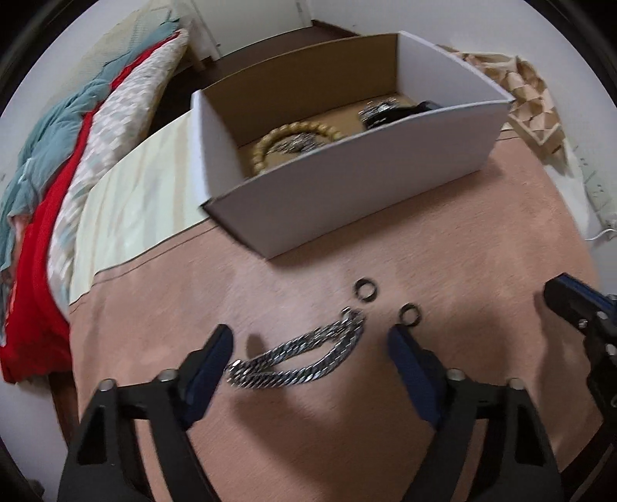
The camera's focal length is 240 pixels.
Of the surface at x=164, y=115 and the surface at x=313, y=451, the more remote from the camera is the surface at x=164, y=115.
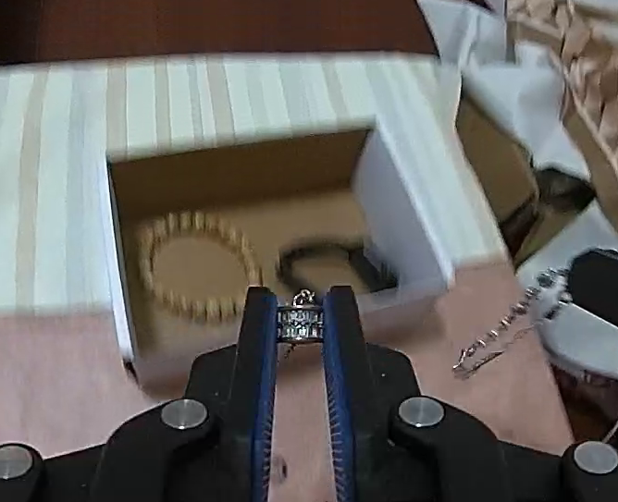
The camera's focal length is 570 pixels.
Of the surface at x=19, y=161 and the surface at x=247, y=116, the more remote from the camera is the surface at x=247, y=116.
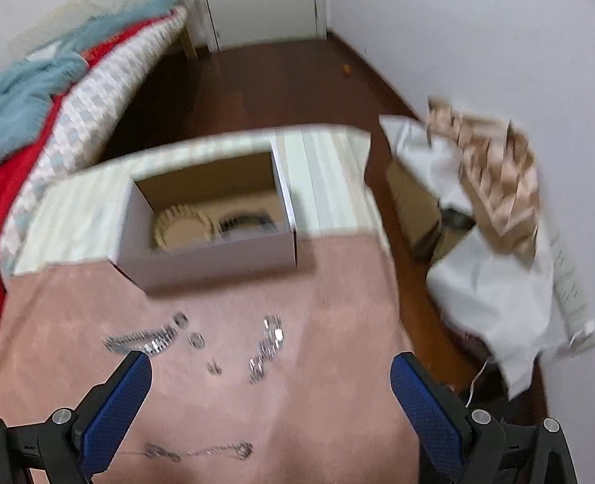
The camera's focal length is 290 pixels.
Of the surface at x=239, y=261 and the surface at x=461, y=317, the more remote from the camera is the surface at x=461, y=317.
